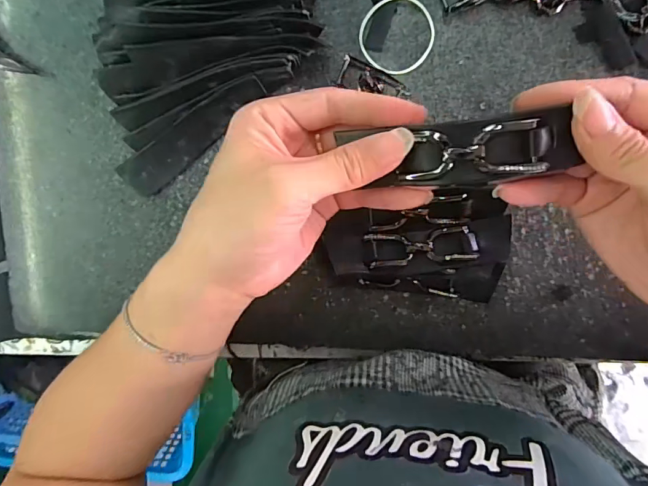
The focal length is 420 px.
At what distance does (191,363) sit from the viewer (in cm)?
24.1

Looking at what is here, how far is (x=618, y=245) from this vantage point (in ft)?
0.663

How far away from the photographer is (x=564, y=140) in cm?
17.4

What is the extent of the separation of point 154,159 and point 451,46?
0.206 meters

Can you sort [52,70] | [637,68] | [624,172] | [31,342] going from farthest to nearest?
[31,342] > [52,70] > [637,68] > [624,172]

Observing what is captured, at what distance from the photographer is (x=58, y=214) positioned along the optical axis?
1.018ft

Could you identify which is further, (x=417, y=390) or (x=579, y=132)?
(x=417, y=390)

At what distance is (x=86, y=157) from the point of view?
0.973 ft

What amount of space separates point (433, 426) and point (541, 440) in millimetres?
52

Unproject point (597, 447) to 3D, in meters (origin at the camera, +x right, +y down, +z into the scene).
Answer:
(0.163, 0.120, 0.255)

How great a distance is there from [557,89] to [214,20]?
189 mm

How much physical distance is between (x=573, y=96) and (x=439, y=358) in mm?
185

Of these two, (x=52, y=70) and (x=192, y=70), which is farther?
(x=52, y=70)

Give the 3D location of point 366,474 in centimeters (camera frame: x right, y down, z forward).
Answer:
(1.8, 9.5, 18.5)

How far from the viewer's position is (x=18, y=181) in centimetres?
31.1

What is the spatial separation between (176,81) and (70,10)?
0.326 feet

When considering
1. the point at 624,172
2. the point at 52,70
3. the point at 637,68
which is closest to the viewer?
the point at 624,172

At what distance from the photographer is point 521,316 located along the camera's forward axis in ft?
0.938

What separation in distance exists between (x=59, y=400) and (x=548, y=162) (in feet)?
0.978

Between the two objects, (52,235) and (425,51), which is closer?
(425,51)

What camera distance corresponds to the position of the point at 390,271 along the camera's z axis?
0.906 feet

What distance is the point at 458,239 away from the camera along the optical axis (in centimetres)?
26.7

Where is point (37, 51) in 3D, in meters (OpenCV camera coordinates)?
(-0.197, -0.133, 0.287)
